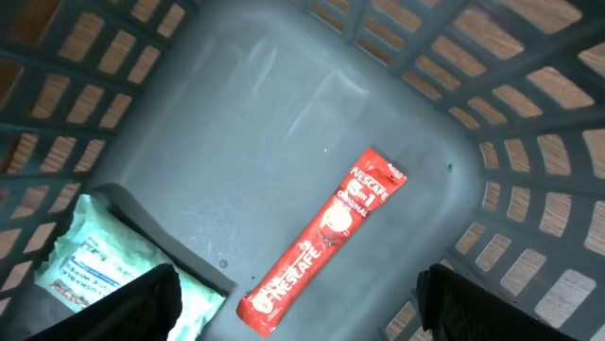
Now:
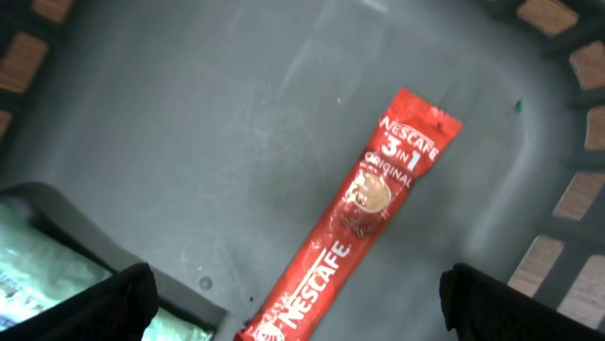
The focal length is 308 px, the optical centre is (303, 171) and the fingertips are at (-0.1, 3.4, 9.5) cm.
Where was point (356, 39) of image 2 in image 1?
[342, 108]
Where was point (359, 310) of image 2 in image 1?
[323, 293]
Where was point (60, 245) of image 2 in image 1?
[130, 229]
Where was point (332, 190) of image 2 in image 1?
[314, 212]
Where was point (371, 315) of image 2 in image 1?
[330, 299]
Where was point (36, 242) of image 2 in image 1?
[116, 227]
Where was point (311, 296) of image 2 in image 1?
[292, 280]
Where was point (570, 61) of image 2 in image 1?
[480, 148]
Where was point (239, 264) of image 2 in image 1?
[247, 254]
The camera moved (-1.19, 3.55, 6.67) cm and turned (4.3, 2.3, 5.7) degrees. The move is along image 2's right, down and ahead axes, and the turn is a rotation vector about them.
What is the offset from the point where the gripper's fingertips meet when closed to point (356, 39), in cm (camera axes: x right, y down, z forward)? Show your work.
Match in image 1: (342, 108)
Lens distortion: small
With the camera's turn undone = (342, 108) rotated by (-4.3, -2.3, -5.7) degrees = (324, 129)
Parallax in y = 129 − 39 = 90 px
Pixels from centre = 129 − 171 = -42 px
Depth = (focal length × move down − pixels from centre × move ahead) ÷ parallax = (308 × 3.55 − (-42) × 6.67) ÷ 90 = (1093.4 − (-280.14)) ÷ 90 = 1373.54 ÷ 90 = 15.3 cm
Right of the camera = (x − centre x) × depth ÷ focal length = (356 − 303) × 15.3 ÷ 308 = 2.6 cm
Down from the camera = (y − centre y) × depth ÷ focal length = (39 − 171) × 15.3 ÷ 308 = -6.6 cm
Offset = (right, down, depth) − fingertips = (2.6, -6.6, 15.3) − (-0.1, 3.4, 9.5) = (2.7, -10.0, 5.8) cm
Between the fingers? no
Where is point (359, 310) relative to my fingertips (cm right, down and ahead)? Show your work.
Match in image 1: (323, 293)
Lens distortion: small
With the camera's turn undone = (323, 293) rotated by (-4.3, -2.3, -5.7) degrees = (325, 318)
Parallax in x = 325 − 359 = -34 px
Pixels from centre = 325 − 303 = 22 px
Depth = (focal length × move right − pixels from centre × move ahead) ÷ parallax = (308 × (-1.19) − 22 × 6.67) ÷ (-34) = (-366.52 − 146.74) ÷ (-34) = -513.26 ÷ (-34) = 15.1 cm
Right of the camera = (x − centre x) × depth ÷ focal length = (359 − 303) × 15.1 ÷ 308 = 2.7 cm
Down from the camera = (y − centre y) × depth ÷ focal length = (310 − 171) × 15.1 ÷ 308 = 6.8 cm
Offset = (right, down, depth) − fingertips = (2.7, 6.8, 15.1) − (-0.1, 3.4, 9.5) = (2.8, 3.4, 5.6) cm
Between the fingers? no
